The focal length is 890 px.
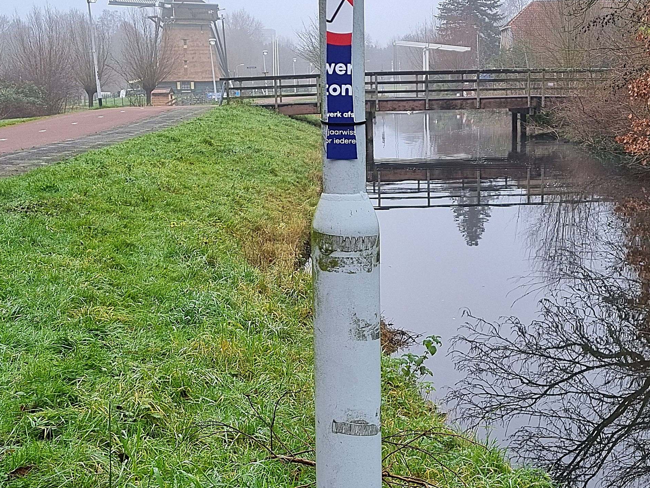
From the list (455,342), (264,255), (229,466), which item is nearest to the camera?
(229,466)

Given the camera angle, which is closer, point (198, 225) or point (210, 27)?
point (198, 225)

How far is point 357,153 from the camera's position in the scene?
1.93 meters

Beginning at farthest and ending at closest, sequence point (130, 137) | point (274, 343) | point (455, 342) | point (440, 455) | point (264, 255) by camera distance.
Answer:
point (130, 137)
point (264, 255)
point (455, 342)
point (274, 343)
point (440, 455)

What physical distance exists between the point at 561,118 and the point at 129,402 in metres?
29.0

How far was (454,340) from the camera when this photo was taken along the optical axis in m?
9.23

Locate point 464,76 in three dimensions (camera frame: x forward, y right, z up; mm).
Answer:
(37858, 5968, 7099)

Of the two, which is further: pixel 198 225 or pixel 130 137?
pixel 130 137

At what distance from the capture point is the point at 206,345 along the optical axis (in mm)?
6220

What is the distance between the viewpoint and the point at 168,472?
3.94 meters

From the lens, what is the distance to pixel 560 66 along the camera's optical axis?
3232cm

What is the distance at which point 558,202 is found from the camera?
63.1 feet

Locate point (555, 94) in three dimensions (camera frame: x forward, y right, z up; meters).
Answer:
(32.55, 8.52, 5.49)

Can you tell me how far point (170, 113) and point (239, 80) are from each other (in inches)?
292

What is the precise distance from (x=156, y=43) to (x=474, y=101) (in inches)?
1340

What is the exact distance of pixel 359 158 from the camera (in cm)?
192

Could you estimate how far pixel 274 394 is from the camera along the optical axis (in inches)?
214

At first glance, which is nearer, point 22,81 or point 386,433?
point 386,433

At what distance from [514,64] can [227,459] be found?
45.2m

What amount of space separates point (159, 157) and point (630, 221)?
8492 millimetres

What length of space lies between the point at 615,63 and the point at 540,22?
24368 millimetres

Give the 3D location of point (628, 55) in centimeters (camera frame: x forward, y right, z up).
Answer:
(2104, 729, 451)

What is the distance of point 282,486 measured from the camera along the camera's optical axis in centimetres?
389
